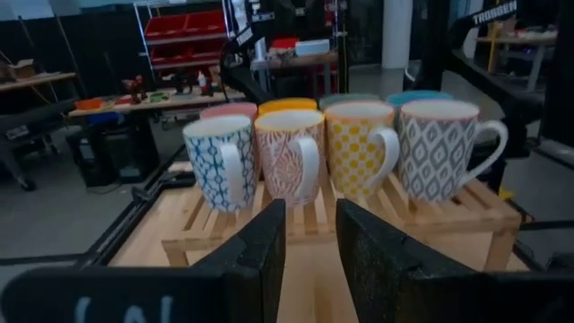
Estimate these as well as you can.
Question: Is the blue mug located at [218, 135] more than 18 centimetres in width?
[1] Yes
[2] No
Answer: 2

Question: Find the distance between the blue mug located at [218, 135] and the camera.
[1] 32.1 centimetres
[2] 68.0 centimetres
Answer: 1

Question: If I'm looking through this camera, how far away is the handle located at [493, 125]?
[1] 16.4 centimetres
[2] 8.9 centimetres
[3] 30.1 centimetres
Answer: 3

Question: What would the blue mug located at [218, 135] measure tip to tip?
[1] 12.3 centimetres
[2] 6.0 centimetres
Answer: 1

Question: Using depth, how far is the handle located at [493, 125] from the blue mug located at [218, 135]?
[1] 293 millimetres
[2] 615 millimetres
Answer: 1

